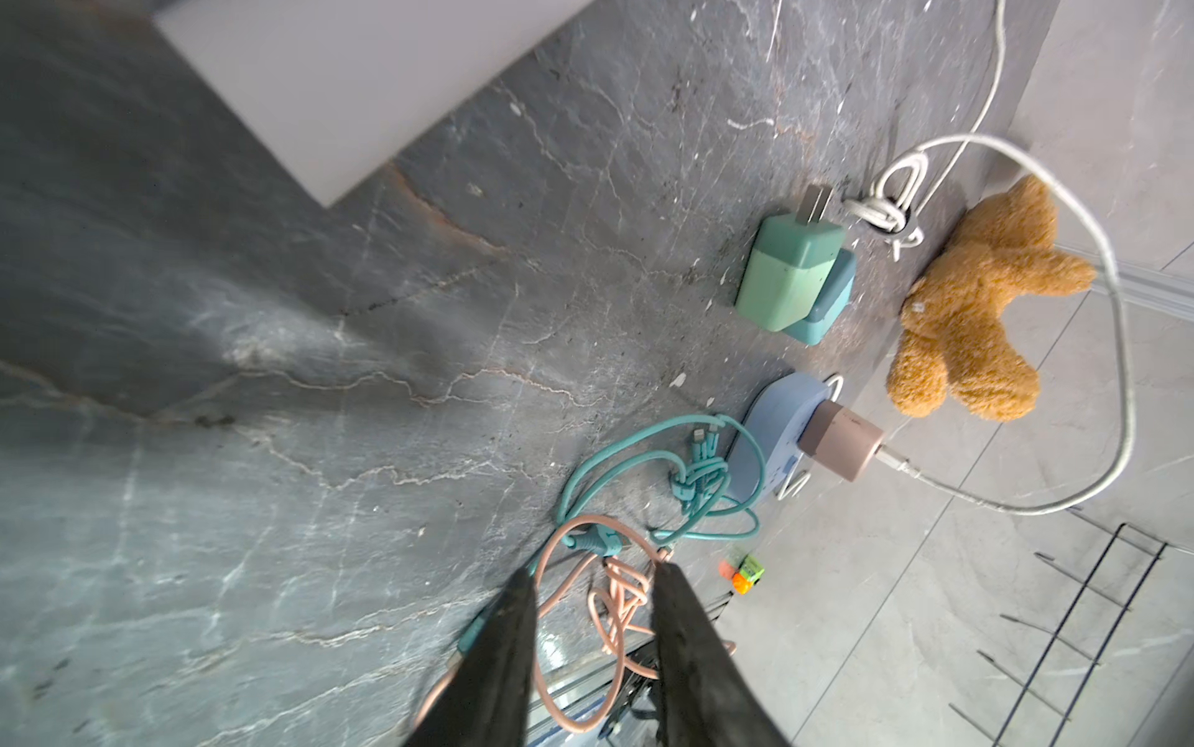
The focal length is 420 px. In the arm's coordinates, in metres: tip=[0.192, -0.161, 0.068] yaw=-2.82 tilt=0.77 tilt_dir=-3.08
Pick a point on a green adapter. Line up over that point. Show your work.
Green adapter: pixel (798, 244)
Going straight down, the gripper lands at: (465, 442)
Error right in the image ~ 0.152 m
Error up in the image ~ 0.023 m
Image right, in the arm's axes = (cos(yaw), sin(yaw)) = (cos(-2.82), sin(-2.82)) = (-0.949, -0.316)
Image up, in the arm's axes = (-sin(yaw), cos(yaw)) = (0.316, -0.949)
Move = error right * image right + error up * image up = 0.152 * (-0.949, -0.316) + 0.023 * (0.316, -0.949) = (-0.137, -0.070) m
New position = tip + move = (0.192, -0.161) + (-0.137, -0.070) = (0.055, -0.231) m
Length of the move = sqrt((-0.137)**2 + (-0.070)**2) = 0.154 m
Already lined up (within 0.02 m)? 0.154 >= 0.02, so no
